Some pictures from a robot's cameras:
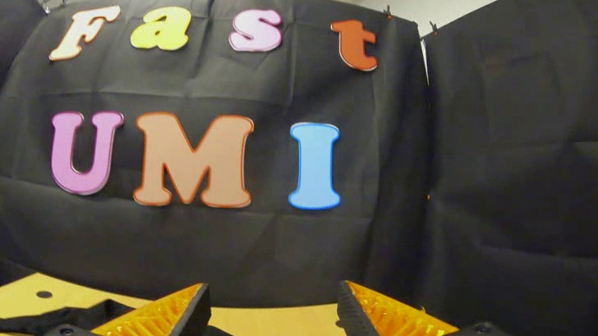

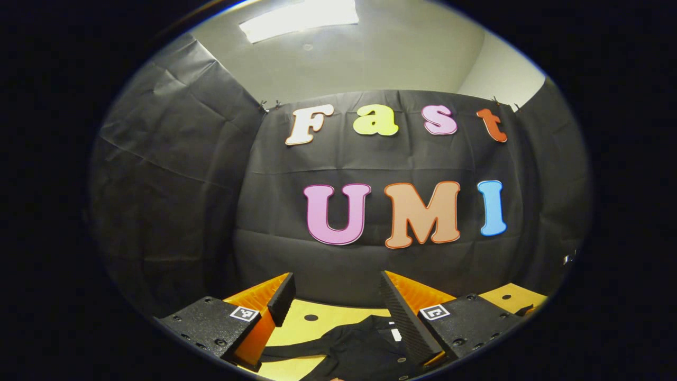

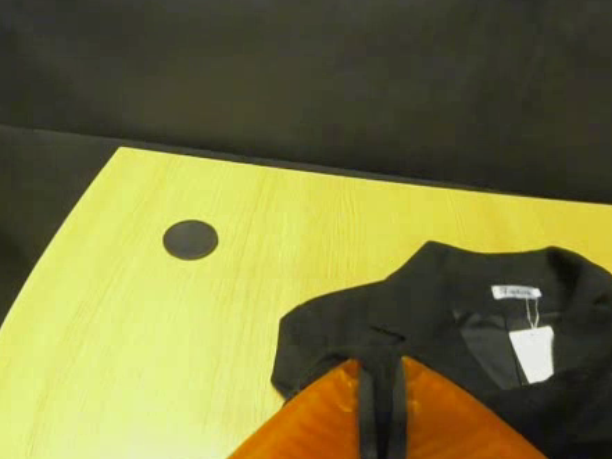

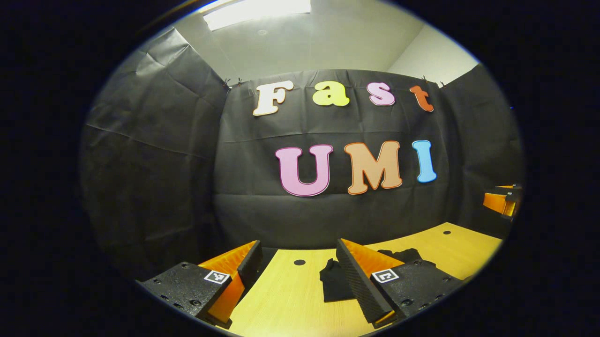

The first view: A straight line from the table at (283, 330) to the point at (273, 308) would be 162mm long.
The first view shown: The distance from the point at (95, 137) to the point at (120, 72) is 284mm.
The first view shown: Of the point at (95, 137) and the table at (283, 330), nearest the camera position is the table at (283, 330).
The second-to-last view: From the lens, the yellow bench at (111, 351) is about 320mm away.
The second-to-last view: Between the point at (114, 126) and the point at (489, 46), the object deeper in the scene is the point at (114, 126).
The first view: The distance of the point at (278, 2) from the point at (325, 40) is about 294mm.
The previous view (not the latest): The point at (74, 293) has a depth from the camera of 354mm.
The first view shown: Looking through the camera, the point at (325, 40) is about 941mm away.
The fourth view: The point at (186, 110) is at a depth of 513mm.
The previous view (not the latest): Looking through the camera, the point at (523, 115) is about 477mm away.
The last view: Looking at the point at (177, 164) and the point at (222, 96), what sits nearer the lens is the point at (177, 164).
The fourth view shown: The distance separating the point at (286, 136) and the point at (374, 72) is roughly 841mm.
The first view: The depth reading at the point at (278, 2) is 943mm.
